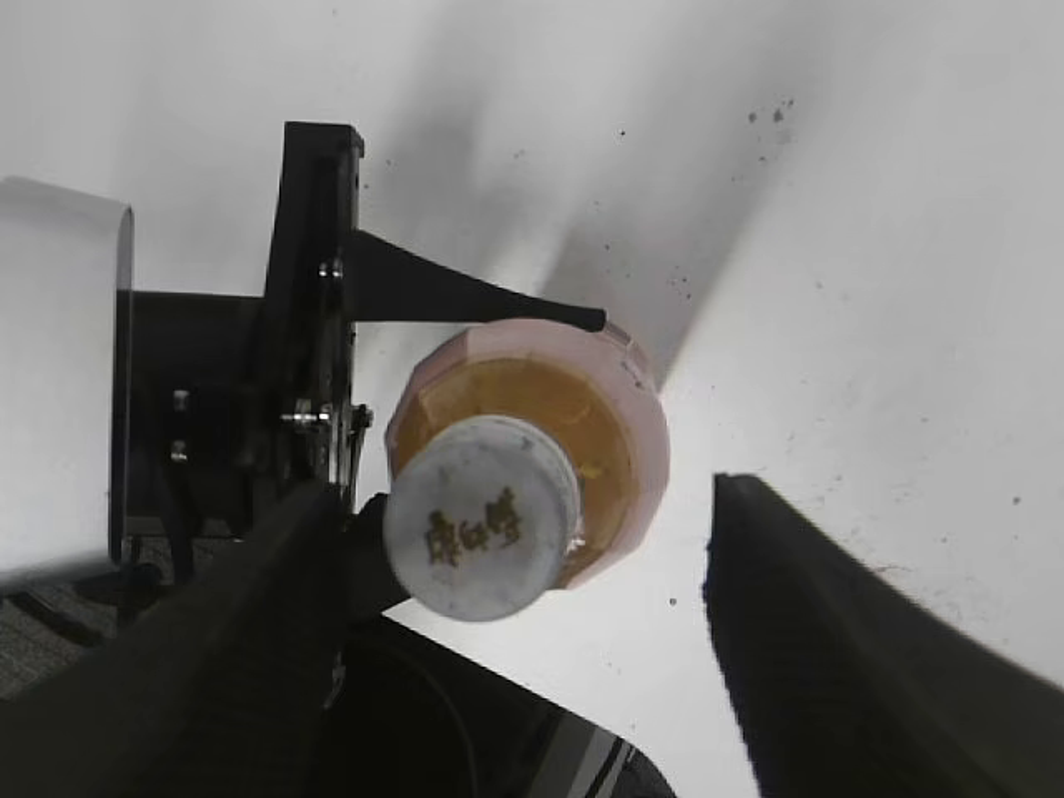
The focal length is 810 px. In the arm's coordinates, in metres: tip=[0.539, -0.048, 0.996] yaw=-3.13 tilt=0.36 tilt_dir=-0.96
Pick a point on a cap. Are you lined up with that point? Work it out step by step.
Cap: pixel (484, 517)
Going straight down, the gripper lands at: (528, 538)
Gap right in the image ≈ -0.006 m
Gap up in the image ≈ 0.004 m
Image right, in the arm's axes = (cos(yaw), sin(yaw)) = (cos(-3.13), sin(-3.13)) = (-1.000, -0.012)
Image up, in the arm's axes = (-sin(yaw), cos(yaw)) = (0.012, -1.000)
Move = gap right × image right + gap up × image up = -0.006 × (-1.000, -0.012) + 0.004 × (0.012, -1.000) = (0.006, -0.004) m
Target = tip + move = (0.539, -0.048) + (0.006, -0.004) = (0.545, -0.052) m
Distance to move = √(0.006² + (-0.004)²) = 0.007 m
Lined up (within 0.02 m)? 0.007 < 0.02, so yes
